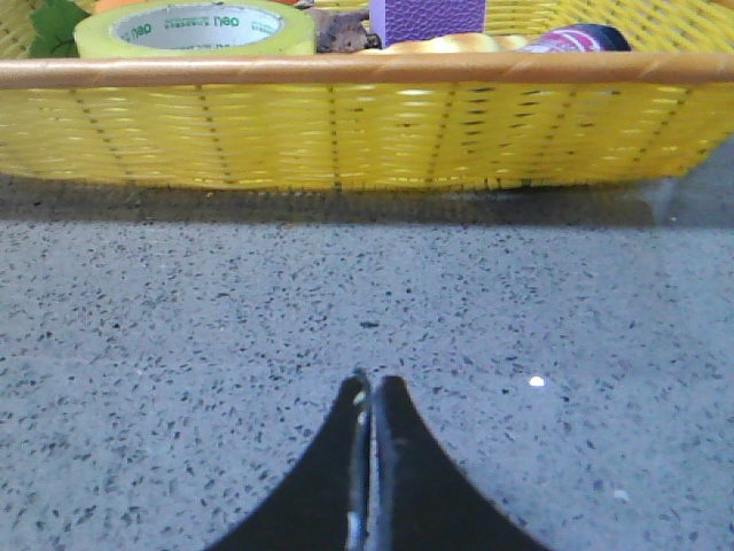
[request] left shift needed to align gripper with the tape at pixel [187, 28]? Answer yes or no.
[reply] Yes
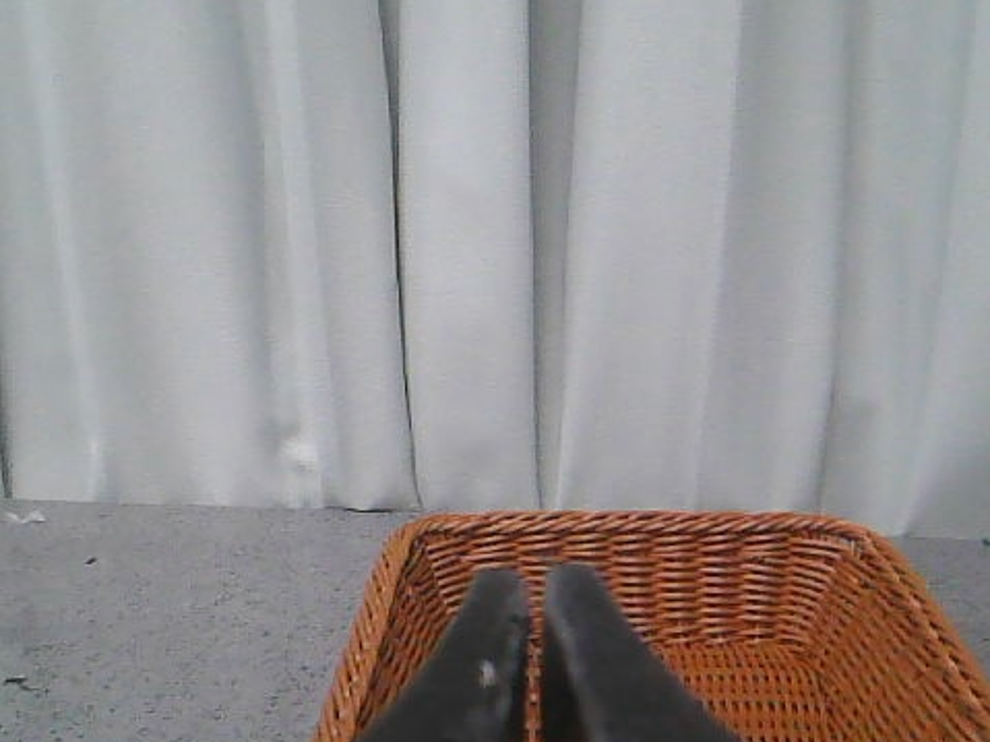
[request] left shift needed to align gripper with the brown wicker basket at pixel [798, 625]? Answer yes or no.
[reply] No
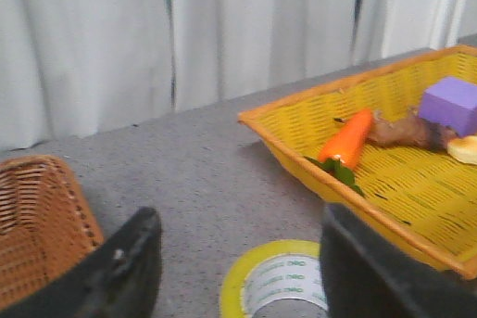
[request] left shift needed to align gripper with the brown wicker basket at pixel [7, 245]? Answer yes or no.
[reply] Yes
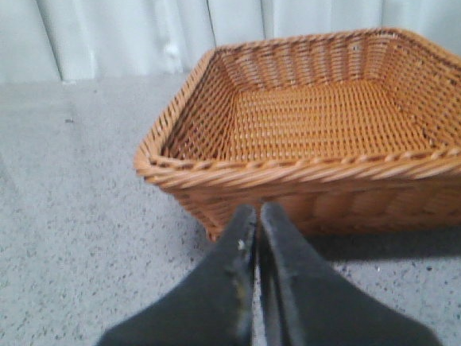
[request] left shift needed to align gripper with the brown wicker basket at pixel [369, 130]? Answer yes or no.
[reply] No
